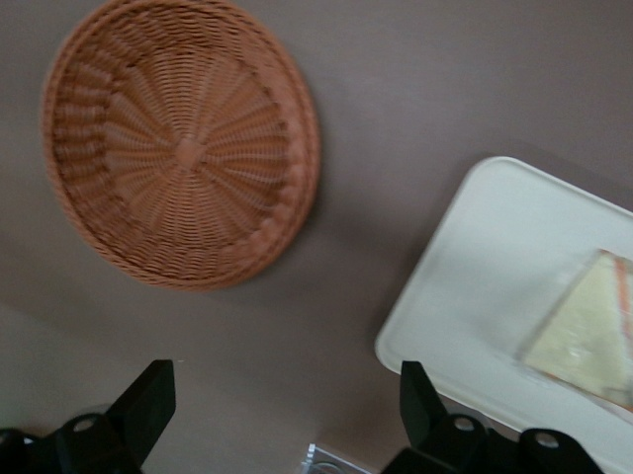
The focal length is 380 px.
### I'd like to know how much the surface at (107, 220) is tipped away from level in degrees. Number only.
60

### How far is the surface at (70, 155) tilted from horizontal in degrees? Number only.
64

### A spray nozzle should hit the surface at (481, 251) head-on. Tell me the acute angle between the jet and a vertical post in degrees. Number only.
1

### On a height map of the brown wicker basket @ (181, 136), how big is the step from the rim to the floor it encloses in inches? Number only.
1.7

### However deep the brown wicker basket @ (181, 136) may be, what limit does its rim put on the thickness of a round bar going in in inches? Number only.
10.8

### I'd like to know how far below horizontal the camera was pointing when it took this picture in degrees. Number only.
73

